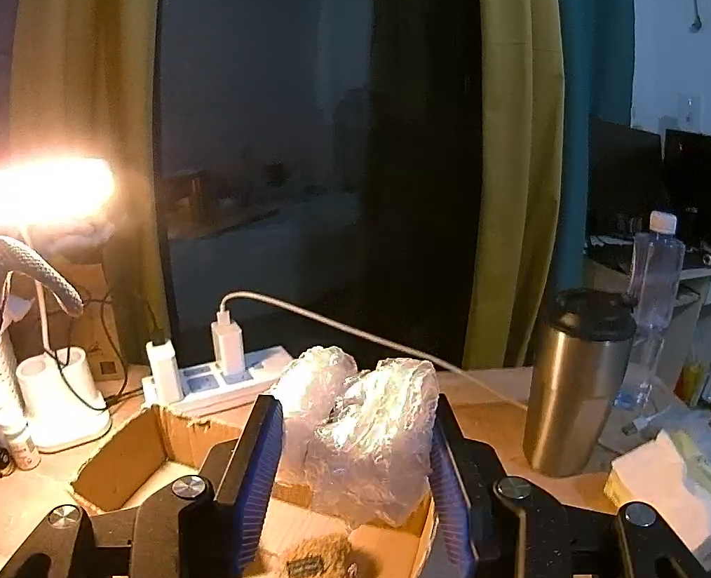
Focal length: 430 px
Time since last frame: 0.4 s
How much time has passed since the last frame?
It has been 0.4 s since the last frame.
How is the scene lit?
Warm, overexposed light on the left, with a dark window
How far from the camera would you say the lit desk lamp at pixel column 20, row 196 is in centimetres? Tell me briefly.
Looks like 24.1 cm.
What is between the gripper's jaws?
Crumpled clear plastic wrap
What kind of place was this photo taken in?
Indoors, at a desk by a window
